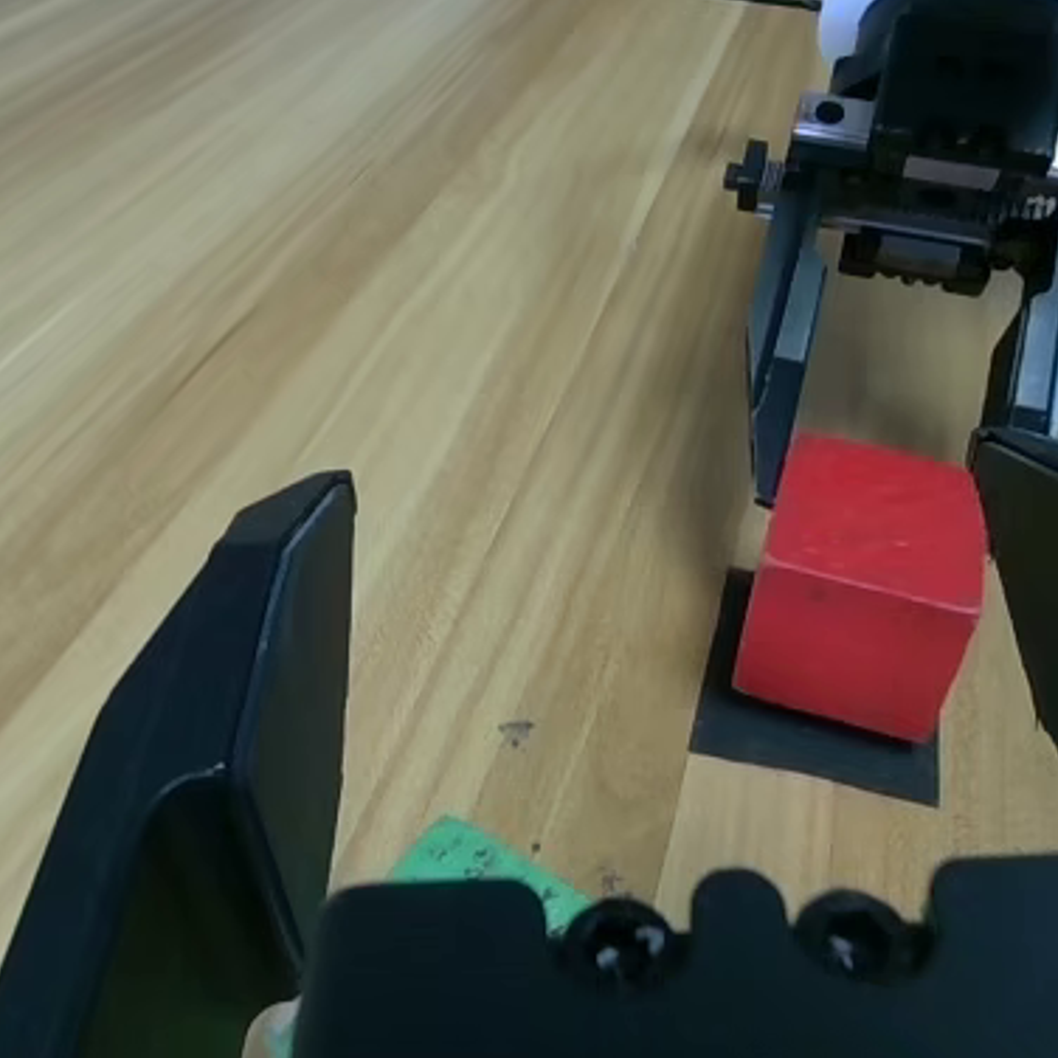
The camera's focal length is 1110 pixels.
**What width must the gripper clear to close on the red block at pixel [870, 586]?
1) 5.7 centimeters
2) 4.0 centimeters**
2)

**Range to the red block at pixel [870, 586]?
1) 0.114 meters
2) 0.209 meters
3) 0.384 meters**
2)

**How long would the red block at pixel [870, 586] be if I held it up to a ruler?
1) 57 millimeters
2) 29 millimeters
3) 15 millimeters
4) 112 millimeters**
1)

